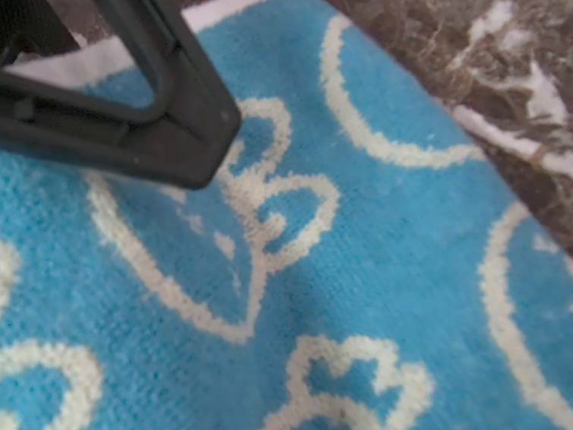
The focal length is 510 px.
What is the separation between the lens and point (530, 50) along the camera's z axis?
0.16 m

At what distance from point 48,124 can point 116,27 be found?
0.063 ft

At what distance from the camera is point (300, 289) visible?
12.7 centimetres

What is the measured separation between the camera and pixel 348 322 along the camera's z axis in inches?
4.86

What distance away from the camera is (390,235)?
131 mm

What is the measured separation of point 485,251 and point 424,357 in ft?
0.09

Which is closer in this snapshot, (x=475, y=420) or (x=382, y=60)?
(x=475, y=420)

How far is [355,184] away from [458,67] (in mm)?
53

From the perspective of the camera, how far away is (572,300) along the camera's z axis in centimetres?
12.2

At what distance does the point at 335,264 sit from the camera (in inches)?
5.08

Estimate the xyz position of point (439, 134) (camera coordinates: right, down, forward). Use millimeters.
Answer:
(37, -18, 140)

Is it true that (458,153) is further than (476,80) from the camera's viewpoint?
No

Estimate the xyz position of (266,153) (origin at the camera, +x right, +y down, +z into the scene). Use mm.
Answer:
(-7, -15, 140)

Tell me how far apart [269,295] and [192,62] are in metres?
0.06

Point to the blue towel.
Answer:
(385, 317)

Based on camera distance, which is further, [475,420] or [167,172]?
[475,420]

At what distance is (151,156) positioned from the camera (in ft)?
0.27

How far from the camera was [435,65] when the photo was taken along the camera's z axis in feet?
0.54
